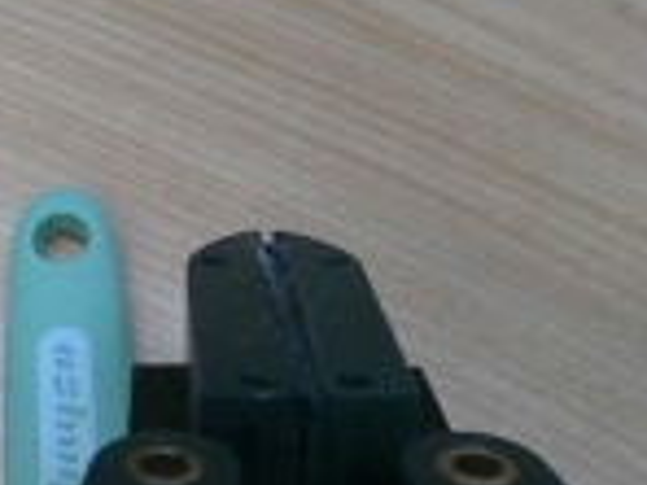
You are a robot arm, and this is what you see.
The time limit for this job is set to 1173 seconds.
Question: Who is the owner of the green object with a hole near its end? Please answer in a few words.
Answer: The photo cannot tell.

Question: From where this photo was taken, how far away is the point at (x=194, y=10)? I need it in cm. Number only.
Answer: 15.7

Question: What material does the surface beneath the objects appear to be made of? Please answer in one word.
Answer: Wood

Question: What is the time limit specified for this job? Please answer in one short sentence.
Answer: The time limit is 1173 seconds.

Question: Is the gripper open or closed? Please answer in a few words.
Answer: It appears closed.

